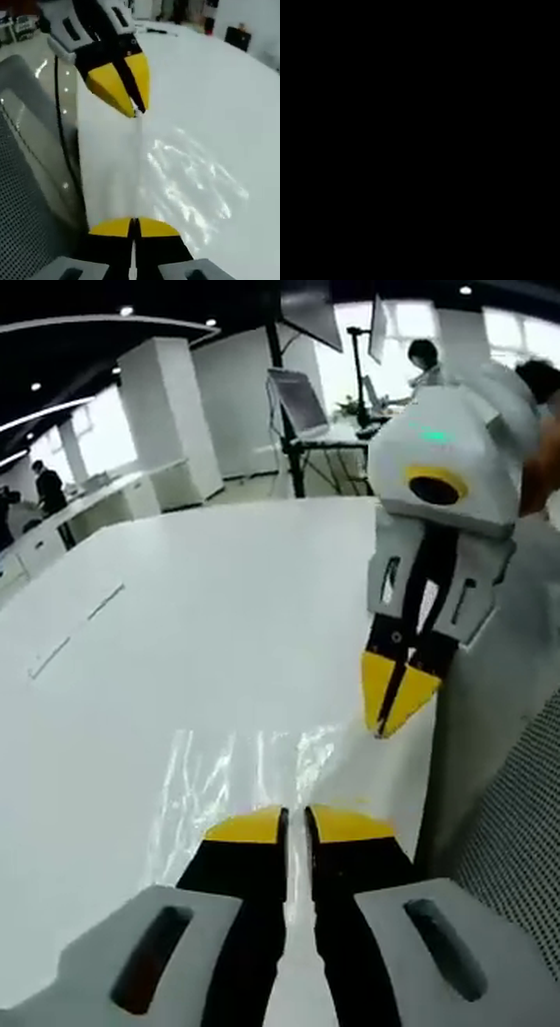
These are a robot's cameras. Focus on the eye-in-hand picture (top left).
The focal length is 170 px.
Q: distance between the table at pixel (279, 168) and point (237, 37)?
a: 241.7 cm
b: 122.3 cm
c: 61.9 cm
d: 477.6 cm
=> a: 241.7 cm
the depth at the table at pixel (279, 168)?
a: 26.8 cm
b: 13.2 cm
=> a: 26.8 cm
How far into the scene is point (273, 130), counting from the camera?
a: 35.6 cm
b: 23.1 cm
=> a: 35.6 cm
Who's closer to the camera, point (137, 176) or point (143, 44)?
a: point (143, 44)
b: point (137, 176)
=> b: point (137, 176)
Range to point (237, 37)?
a: 183.4 cm
b: 295.0 cm
=> a: 183.4 cm
